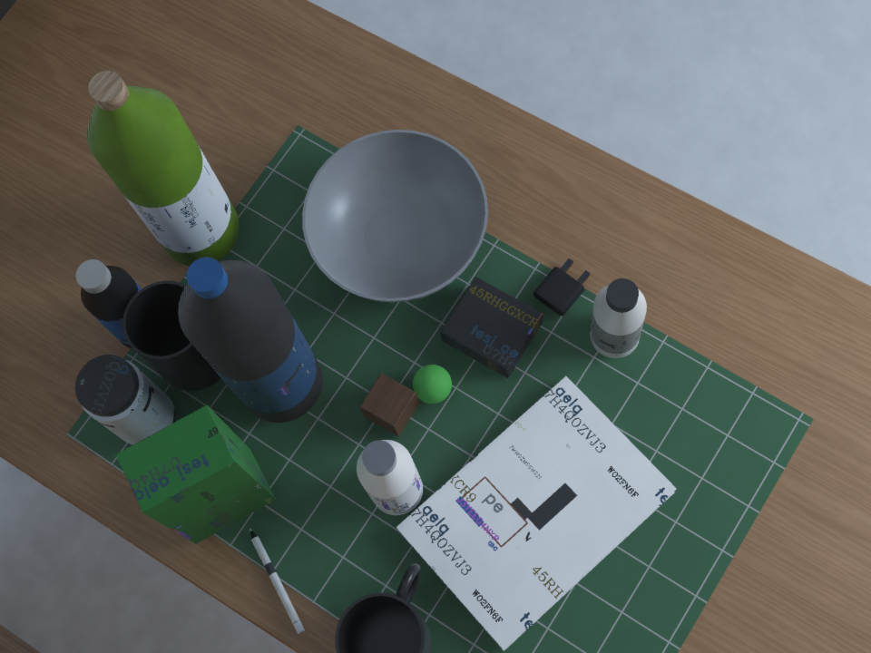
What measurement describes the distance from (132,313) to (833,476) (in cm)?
70.9

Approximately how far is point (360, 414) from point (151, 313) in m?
0.24

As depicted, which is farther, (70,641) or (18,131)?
(70,641)

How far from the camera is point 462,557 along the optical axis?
3.912ft

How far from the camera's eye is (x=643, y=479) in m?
1.20

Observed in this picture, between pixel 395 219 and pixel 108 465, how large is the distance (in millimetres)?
398

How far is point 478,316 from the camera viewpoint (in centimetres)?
125.9

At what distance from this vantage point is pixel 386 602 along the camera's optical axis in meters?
1.18

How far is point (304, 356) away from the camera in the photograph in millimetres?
1182

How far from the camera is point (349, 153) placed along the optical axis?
1.31 meters

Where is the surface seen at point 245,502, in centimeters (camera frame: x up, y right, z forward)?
(-17.2, -18.5, 120.0)

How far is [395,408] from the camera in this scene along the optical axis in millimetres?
1223

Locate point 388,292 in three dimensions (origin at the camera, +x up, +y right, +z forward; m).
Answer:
(0.036, -0.049, 1.283)

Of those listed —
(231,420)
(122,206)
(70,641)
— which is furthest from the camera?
(70,641)

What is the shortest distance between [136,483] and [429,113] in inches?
21.37

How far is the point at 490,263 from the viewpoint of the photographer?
1.31 metres

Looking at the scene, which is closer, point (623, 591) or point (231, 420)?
point (623, 591)
